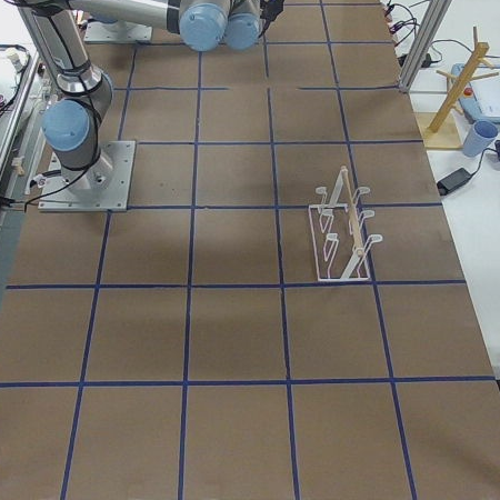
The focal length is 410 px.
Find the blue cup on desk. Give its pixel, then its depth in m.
(481, 133), 1.301 m
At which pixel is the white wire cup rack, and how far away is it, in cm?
(340, 251), 110.5 cm
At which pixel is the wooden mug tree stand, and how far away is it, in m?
(443, 128), 1.403 m
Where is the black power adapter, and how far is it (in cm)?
(459, 177), 129.5 cm
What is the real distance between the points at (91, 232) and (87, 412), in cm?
46.7
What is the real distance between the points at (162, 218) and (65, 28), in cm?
52.0
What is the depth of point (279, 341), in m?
0.990
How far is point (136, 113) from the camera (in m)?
1.358
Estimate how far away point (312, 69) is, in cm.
145.9
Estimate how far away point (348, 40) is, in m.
1.549
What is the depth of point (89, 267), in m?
1.089
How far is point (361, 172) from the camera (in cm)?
123.6
